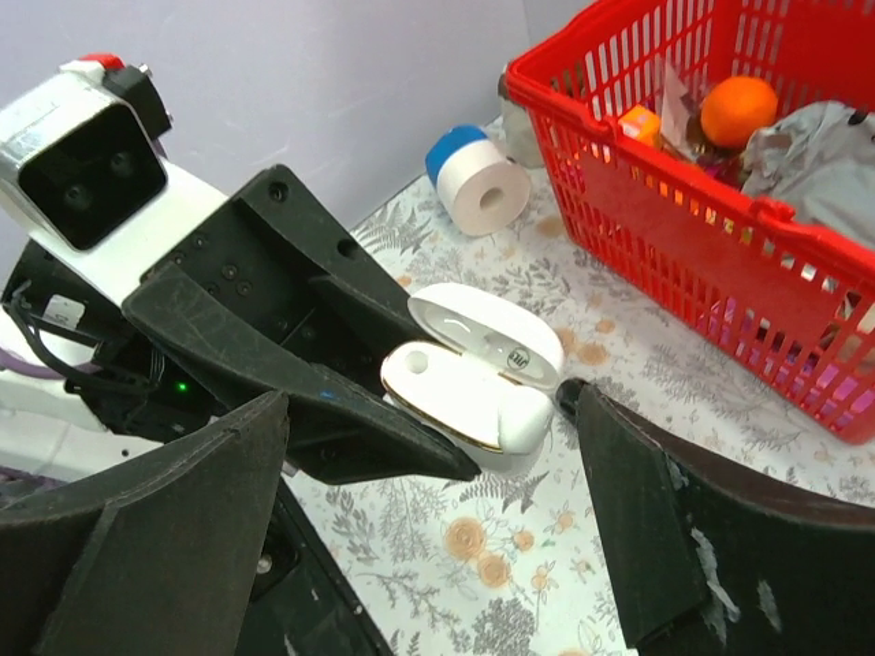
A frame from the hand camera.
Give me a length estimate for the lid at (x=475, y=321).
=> Approximately 1.9 inches.
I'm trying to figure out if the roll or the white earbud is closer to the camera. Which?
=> The white earbud.
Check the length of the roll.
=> Approximately 5.7 inches.
